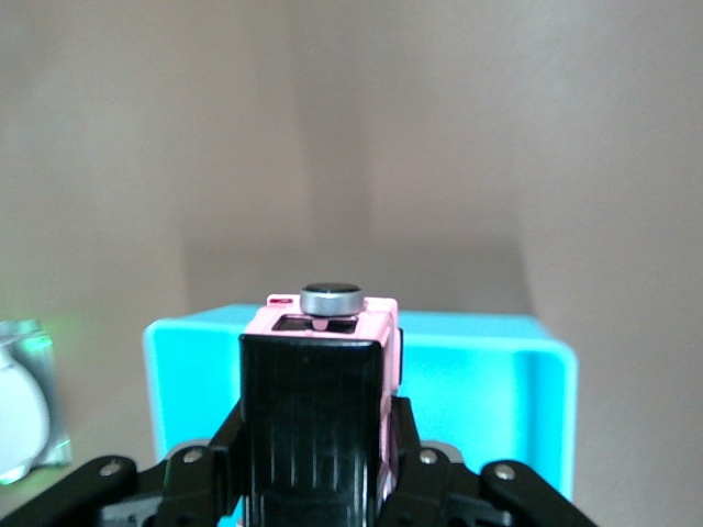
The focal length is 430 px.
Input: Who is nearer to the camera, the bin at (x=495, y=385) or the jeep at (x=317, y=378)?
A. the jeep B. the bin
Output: A
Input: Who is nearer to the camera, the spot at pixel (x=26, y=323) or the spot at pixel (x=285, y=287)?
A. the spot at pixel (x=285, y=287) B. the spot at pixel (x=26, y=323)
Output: A
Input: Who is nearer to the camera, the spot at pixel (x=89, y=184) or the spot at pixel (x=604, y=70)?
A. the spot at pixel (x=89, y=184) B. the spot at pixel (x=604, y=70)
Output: B
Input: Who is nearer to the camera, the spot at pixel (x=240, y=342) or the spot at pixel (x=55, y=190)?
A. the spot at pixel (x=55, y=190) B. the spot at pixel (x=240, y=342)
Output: B
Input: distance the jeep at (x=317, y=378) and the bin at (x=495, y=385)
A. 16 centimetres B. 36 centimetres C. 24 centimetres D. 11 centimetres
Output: C
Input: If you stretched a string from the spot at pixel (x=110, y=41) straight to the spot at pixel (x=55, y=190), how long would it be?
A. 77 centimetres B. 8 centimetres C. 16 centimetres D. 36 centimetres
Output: C
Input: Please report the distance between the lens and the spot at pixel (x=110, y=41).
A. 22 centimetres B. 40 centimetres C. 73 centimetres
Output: B
